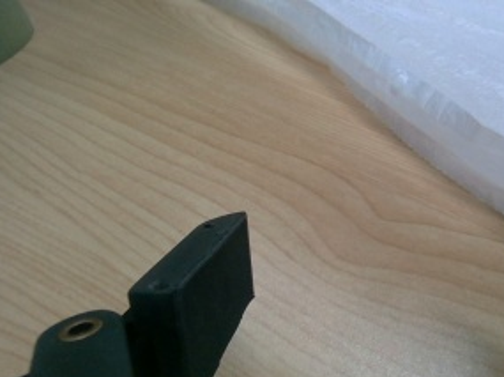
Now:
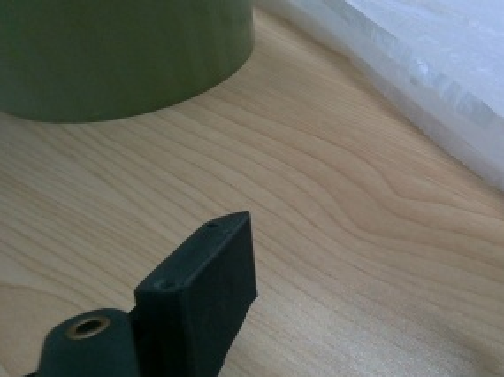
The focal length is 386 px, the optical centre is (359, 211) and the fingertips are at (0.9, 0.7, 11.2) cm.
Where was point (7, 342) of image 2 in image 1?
out of view
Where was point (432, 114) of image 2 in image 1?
[415, 125]
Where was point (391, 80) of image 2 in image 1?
[372, 91]
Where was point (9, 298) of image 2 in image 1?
out of view
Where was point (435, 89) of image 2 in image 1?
[417, 99]
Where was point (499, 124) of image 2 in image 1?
[485, 136]
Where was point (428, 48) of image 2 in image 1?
[409, 53]
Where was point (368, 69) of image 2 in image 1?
[348, 79]
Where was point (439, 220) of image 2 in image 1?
[425, 244]
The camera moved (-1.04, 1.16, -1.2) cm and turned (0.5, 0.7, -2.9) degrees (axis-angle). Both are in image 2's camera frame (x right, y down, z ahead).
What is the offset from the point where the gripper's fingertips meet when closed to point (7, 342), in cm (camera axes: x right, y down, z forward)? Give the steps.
Match in image 1: out of view, so can't triangulate
Depth by eye ~ 12.1 cm
Right of the camera = (x - centre x) * depth / focal length = (7 - 359) * 12.1 / 386 = -11.0 cm
Down from the camera = (y - centre y) * depth / focal length = (342 - 211) * 12.1 / 386 = 4.1 cm
From the fingertips = (right, down, depth) - fingertips = (-11.0, 4.1, 12.1) - (0.9, 0.7, 11.2) = (-11.9, 3.4, 0.9) cm
Between the fingers? no
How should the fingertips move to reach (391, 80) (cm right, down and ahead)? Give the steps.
Match in image 1: (372, 91)
Lens distortion: small
Corrected for the turn = (372, 91) rotated by (-0.5, -0.7, 2.9) degrees = (373, 95)
Shift in x = 373 - 391 = -18 px
Pixels from centre = 373 - 359 = 14 px
Depth = (focal length * move right - pixels from centre * move ahead) / shift = (386 * (-1.04) - 14 * (-1.2)) / (-18) = (-401.44 - (-16.8)) / (-18) = -384.64 / (-18) = 21.4 cm
Right of the camera = (x - centre x) * depth / focal length = (391 - 359) * 21.4 / 386 = 1.8 cm
Down from the camera = (y - centre y) * depth / focal length = (80 - 211) * 21.4 / 386 = -7.3 cm
From the fingertips = (right, down, depth) - fingertips = (1.8, -7.3, 21.4) - (0.9, 0.7, 11.2) = (0.9, -8.0, 10.2) cm
Between the fingers? no
